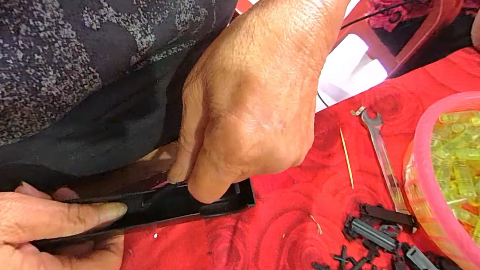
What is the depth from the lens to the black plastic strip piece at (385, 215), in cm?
20.0
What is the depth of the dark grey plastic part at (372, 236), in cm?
19.2
